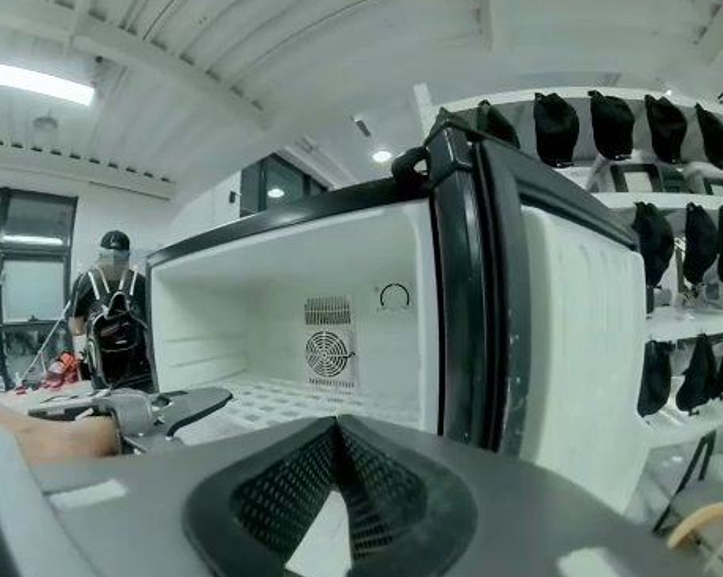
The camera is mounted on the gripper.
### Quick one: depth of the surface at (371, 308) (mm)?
403 millimeters from the camera.

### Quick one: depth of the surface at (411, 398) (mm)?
Its depth is about 365 millimeters.

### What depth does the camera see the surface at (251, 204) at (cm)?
About 443.2 centimeters.

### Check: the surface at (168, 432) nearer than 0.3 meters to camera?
Yes

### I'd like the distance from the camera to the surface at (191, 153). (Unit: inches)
The depth is 87.9 inches.

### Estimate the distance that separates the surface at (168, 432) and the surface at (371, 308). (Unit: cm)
Looks like 32.7 centimeters.

